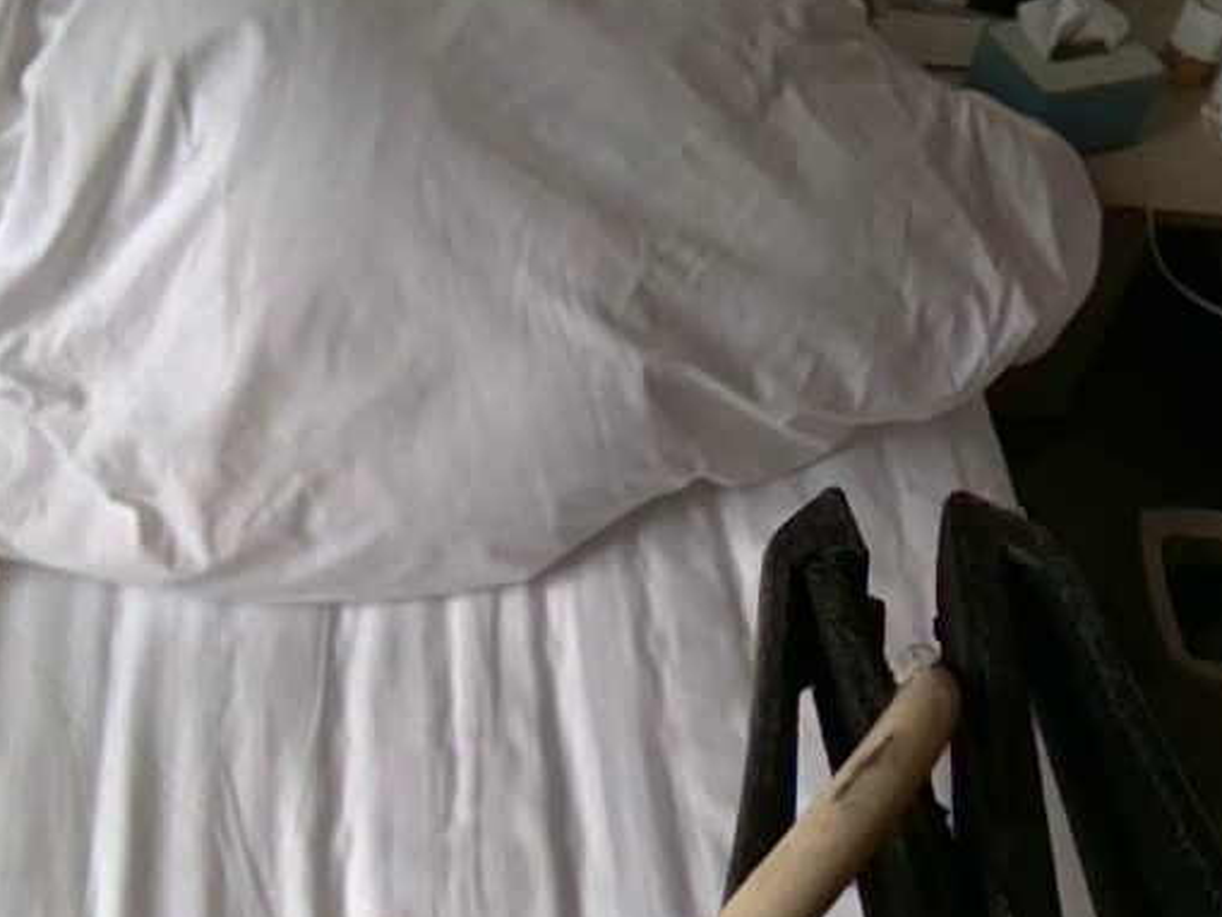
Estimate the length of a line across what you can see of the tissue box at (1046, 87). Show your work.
Actual size ≈ 18.8 cm
Edge pixels: (967, 73), (1154, 106)
Size in the image = sqrt((1154 - 967)^2 + (106 - 73)^2) = 190 px
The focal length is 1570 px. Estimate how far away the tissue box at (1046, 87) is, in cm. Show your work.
Distance from the camera = focal length * actual size / size in the image = 1570 * 18.8 / 190 = 155.3 cm
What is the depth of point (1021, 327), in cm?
108.6
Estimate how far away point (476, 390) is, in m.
0.878
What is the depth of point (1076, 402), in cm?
191.8
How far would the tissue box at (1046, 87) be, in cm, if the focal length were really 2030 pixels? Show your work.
Distance from the camera = focal length * actual size / size in the image = 2030 * 18.8 / 190 = 200.9 cm
